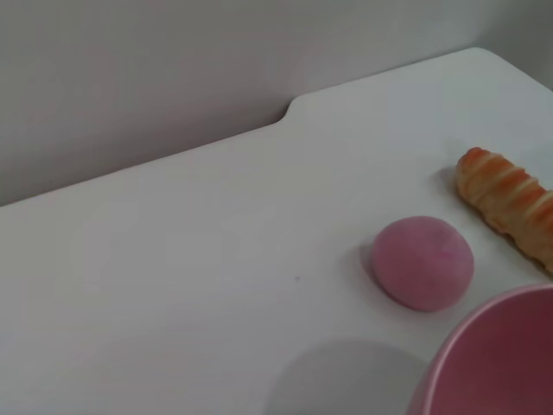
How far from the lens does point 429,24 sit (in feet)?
1.944

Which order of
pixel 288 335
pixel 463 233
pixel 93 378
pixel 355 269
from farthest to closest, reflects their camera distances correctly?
pixel 463 233 → pixel 355 269 → pixel 288 335 → pixel 93 378

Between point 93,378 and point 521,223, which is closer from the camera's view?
point 93,378

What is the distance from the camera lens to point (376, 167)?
455 millimetres

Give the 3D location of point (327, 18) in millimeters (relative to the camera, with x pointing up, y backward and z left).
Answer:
(164, -454, -48)

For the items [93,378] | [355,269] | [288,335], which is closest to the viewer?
[93,378]

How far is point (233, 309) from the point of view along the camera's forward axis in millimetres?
310

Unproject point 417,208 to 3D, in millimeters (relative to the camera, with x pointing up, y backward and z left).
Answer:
(1, -429, -119)

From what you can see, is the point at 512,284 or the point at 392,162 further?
the point at 392,162

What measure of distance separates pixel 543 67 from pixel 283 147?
82.6 cm

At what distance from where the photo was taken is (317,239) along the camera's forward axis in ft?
1.219

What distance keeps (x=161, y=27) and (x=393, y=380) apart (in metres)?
0.260

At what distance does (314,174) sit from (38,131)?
0.668ft

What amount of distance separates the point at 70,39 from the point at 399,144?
0.304 m

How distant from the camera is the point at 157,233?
33.6cm

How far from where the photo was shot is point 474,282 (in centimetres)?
38.4

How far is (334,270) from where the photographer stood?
355mm

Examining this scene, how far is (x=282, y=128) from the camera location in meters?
0.460

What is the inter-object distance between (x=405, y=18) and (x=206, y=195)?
0.315m

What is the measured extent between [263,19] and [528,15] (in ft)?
1.860

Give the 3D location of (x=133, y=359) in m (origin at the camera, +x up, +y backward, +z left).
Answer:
(-0.077, -0.272, 0.070)

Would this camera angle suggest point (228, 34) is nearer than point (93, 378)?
No

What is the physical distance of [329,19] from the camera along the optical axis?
0.457 metres
